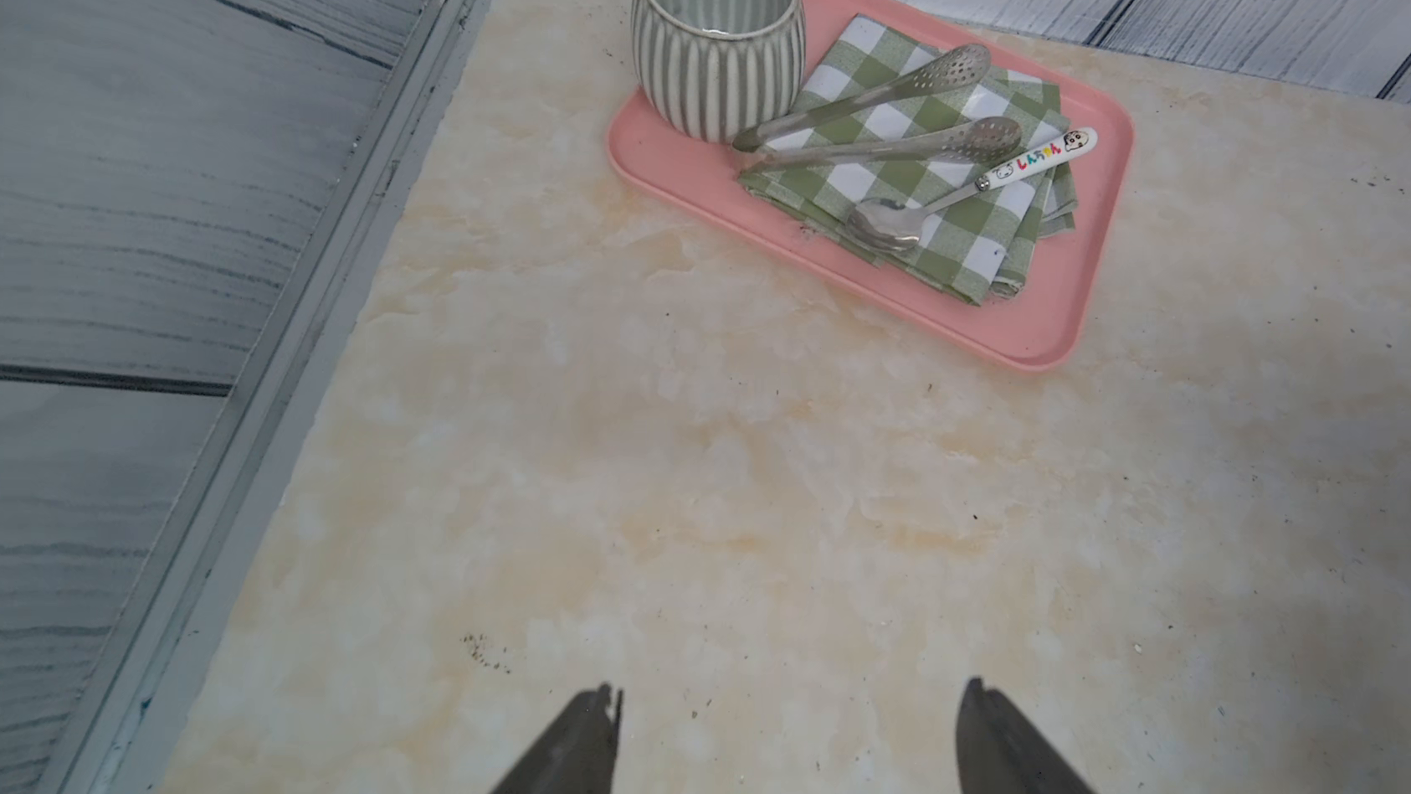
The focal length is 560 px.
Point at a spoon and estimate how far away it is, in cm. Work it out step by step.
Pixel: (957, 68)
Opposite edges: (737, 150), (989, 56)
Apparent size = √((989 − 737)² + (150 − 56)²) = 269 px
Physical size ≈ 17.4 cm
Distance from the camera = focal length × physical size / apparent size = 560 × 17.4 / 269 = 36.2 cm
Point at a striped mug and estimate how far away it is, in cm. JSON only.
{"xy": [717, 12], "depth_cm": 35.1}
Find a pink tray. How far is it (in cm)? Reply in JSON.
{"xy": [1024, 332], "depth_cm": 33.0}
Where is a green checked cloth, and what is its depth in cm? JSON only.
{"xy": [980, 239], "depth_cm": 33.3}
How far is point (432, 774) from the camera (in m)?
0.238
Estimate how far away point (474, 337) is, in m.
0.306
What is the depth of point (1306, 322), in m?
0.352
